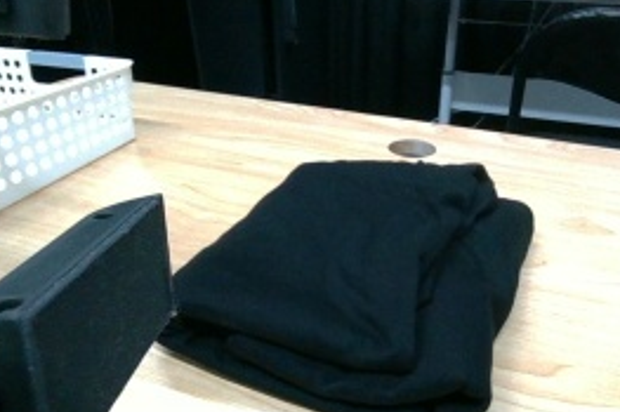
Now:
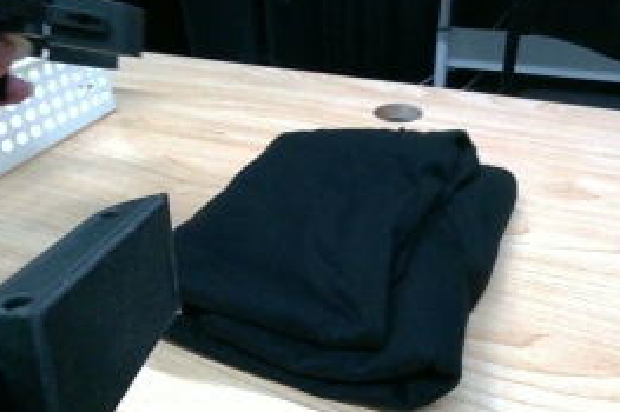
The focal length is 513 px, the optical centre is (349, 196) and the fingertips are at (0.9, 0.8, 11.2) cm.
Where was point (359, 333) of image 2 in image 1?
[387, 356]
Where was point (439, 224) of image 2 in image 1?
[460, 254]
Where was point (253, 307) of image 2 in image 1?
[280, 328]
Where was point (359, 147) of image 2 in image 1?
[378, 177]
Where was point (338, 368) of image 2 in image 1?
[365, 391]
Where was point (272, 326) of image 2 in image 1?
[298, 347]
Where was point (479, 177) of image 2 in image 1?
[497, 210]
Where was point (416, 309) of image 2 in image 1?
[443, 333]
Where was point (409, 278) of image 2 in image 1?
[434, 305]
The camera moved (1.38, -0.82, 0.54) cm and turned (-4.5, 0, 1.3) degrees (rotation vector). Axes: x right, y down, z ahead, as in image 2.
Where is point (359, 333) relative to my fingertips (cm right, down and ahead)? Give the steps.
In image 1: (387, 356)
Lens distortion: small
Without the rotation = (387, 356) rotated by (4.5, 0, -1.3) degrees = (389, 312)
Shift in x = 389 - 359 = 30 px
Pixels from centre = 389 - 349 = 40 px
Depth = (focal length * move right - pixels from centre * move ahead) / shift = (513 * 1.38 - 40 * 0.54) / 30 = (707.94 - 21.6) / 30 = 686.34 / 30 = 22.9 cm
Right of the camera = (x - centre x) * depth / focal length = (359 - 349) * 22.9 / 513 = 0.4 cm
Down from the camera = (y - centre y) * depth / focal length = (333 - 196) * 22.9 / 513 = 6.1 cm
Offset = (right, down, depth) - fingertips = (0.4, 6.1, 22.9) - (0.9, 0.8, 11.2) = (-0.5, 5.3, 11.7) cm
Between the fingers? no
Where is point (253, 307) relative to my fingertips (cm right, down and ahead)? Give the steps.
In image 1: (280, 328)
Lens distortion: small
Without the rotation = (280, 328) rotated by (4.5, 0, -1.3) degrees = (284, 287)
Shift in x = 284 - 253 = 31 px
Pixels from centre = 284 - 349 = -65 px
Depth = (focal length * move right - pixels from centre * move ahead) / shift = (513 * 1.38 - (-65) * 0.54) / 31 = (707.94 - (-35.1)) / 31 = 743.04 / 31 = 24.0 cm
Right of the camera = (x - centre x) * depth / focal length = (253 - 349) * 24.0 / 513 = -4.5 cm
Down from the camera = (y - centre y) * depth / focal length = (307 - 196) * 24.0 / 513 = 5.2 cm
Offset = (right, down, depth) - fingertips = (-4.5, 5.2, 24.0) - (0.9, 0.8, 11.2) = (-5.4, 4.4, 12.8) cm
Between the fingers? no
